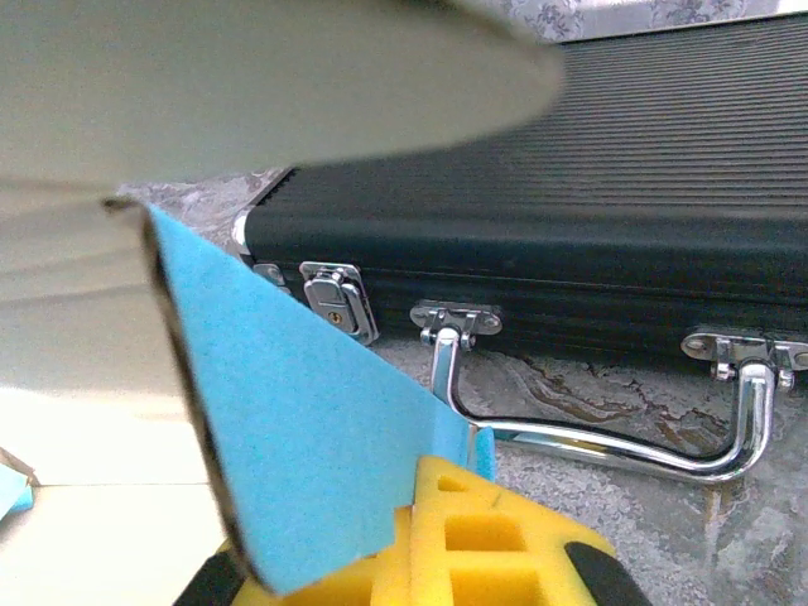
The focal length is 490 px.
**Question:** Someone sees this photo reflected in a mirror. Which half, right or left, should they look at to find the metal handle at pixel (559, 438)?
1. right 2. left
**Answer:** 2

**Question:** If a person described the metal latch at pixel (335, 289) as being to the left of the metal handle at pixel (559, 438) here, did they make an error?
1. yes 2. no
**Answer:** 2

**Question:** After a quarter turn clockwise of the image, which of the metal handle at pixel (559, 438) or the metal latch at pixel (335, 289) lies closer to the left edge?
1. the metal handle 2. the metal latch
**Answer:** 1

**Question:** Suppose the image is rotated 180 degrees. Which of the metal latch at pixel (335, 289) or the metal handle at pixel (559, 438) would end up nearer the top edge?
1. the metal handle 2. the metal latch
**Answer:** 1

